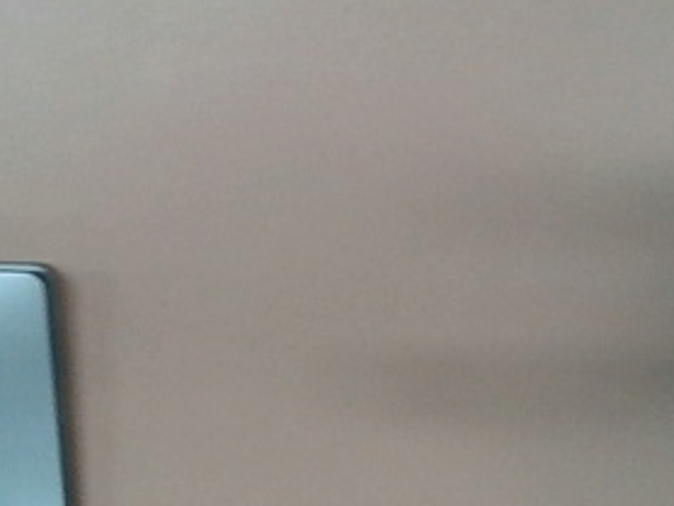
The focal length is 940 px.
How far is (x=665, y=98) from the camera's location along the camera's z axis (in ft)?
1.390

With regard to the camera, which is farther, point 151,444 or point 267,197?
point 151,444

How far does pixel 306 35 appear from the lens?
42.6 centimetres

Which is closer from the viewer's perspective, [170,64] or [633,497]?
[170,64]

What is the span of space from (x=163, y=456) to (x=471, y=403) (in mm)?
159

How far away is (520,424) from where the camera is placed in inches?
18.24

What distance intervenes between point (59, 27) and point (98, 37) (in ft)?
0.062

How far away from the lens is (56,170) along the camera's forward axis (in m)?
0.447

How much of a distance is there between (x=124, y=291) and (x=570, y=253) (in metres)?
0.215

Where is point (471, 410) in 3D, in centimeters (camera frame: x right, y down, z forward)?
(6.5, 7.7, 46.3)

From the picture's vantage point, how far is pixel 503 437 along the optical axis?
465mm

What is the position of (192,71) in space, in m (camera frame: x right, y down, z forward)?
(-0.067, -0.084, 0.432)

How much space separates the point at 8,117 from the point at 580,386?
304 mm

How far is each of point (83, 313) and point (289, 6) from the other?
181mm

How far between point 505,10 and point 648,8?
0.201 ft

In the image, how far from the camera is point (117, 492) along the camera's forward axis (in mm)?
486

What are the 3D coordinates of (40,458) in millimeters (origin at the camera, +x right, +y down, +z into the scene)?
(-153, 106, 475)

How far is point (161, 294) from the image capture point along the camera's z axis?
459 mm

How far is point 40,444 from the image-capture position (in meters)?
0.473

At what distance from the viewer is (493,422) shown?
464 millimetres
